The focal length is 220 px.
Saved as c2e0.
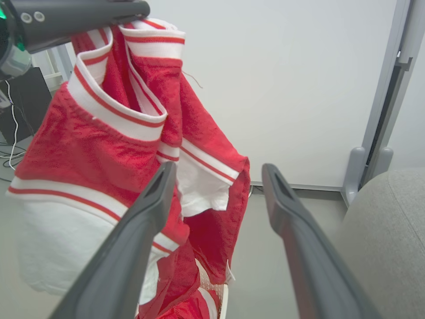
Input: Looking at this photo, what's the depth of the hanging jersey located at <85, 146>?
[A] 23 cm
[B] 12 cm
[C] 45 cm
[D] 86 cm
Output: B
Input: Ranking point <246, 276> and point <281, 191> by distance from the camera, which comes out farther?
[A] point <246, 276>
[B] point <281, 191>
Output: A
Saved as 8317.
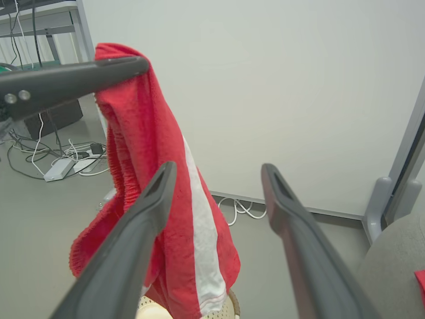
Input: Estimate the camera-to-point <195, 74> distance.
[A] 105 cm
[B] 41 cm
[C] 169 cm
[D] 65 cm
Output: D
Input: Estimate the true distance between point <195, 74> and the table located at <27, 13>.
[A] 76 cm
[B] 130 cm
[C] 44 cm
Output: A
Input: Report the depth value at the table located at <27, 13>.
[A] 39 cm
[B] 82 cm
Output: B
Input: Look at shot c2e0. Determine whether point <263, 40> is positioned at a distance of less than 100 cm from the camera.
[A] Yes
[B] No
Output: A
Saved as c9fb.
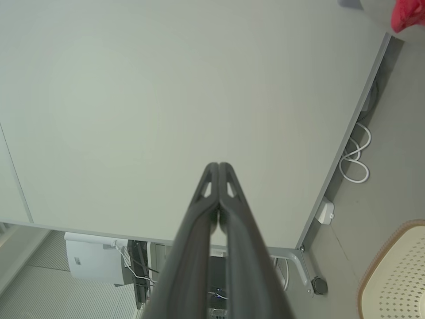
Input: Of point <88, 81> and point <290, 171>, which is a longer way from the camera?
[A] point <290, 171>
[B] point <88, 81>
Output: A
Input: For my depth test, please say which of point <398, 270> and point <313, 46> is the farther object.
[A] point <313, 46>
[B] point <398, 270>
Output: A
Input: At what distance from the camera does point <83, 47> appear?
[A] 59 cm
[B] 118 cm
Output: A
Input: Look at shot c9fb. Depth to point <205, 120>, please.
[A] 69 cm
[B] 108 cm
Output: A
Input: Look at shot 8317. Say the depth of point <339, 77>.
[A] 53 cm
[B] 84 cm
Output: A
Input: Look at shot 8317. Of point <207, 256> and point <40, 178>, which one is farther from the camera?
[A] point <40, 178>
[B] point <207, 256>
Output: A
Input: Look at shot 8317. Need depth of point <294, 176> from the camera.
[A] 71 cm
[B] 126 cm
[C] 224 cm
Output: A
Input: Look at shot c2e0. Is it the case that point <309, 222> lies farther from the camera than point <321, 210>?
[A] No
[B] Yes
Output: A
